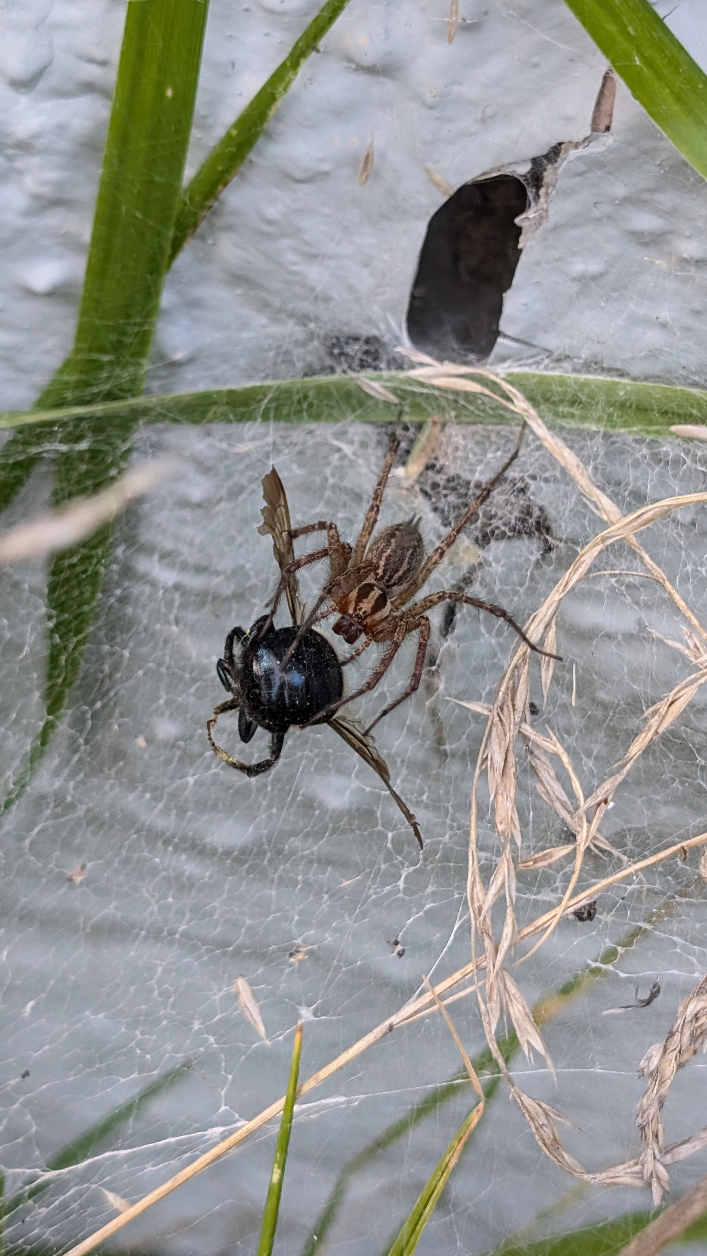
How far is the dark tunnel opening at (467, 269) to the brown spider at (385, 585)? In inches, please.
I'd say 1.1 inches.
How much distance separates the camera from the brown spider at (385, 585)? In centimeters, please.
I'd estimate 9.5 centimeters.
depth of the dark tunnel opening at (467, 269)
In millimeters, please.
96 millimeters from the camera.
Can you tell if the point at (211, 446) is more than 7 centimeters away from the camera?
Yep
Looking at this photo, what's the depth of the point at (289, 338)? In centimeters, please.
9.7 centimeters from the camera.
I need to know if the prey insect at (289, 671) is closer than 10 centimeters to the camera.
Yep
